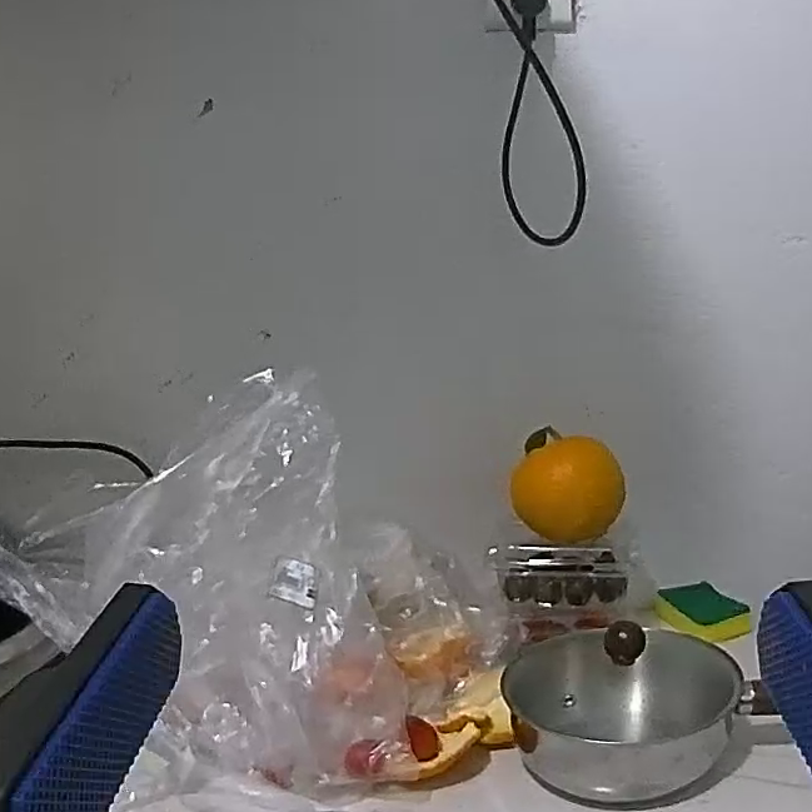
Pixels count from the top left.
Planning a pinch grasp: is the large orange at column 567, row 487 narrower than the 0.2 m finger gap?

Yes

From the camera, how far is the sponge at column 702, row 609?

Roughly 69.9 cm

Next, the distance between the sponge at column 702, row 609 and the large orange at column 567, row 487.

Roughly 21.7 cm

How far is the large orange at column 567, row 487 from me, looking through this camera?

Roughly 61.9 cm

